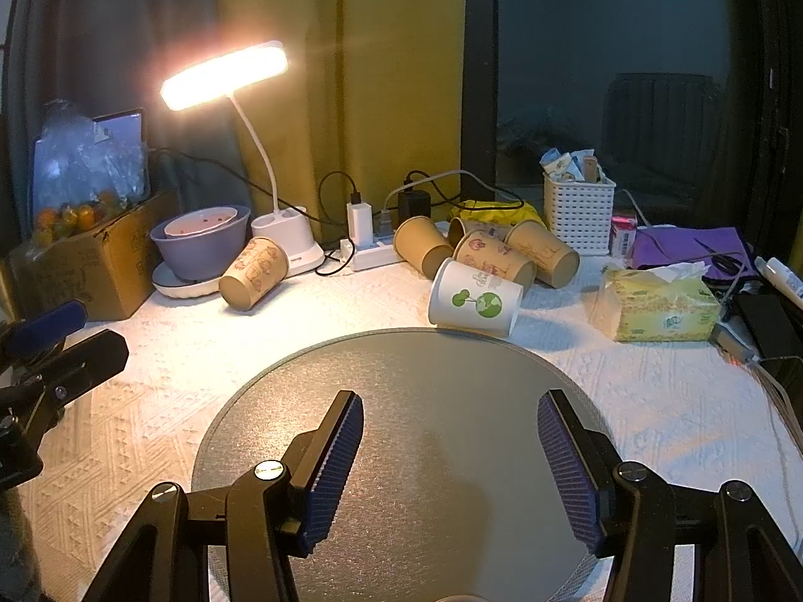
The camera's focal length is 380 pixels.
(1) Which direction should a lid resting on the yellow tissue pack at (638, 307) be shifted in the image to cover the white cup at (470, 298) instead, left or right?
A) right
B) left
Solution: B)
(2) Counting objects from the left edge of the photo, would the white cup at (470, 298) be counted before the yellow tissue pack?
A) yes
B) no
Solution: A)
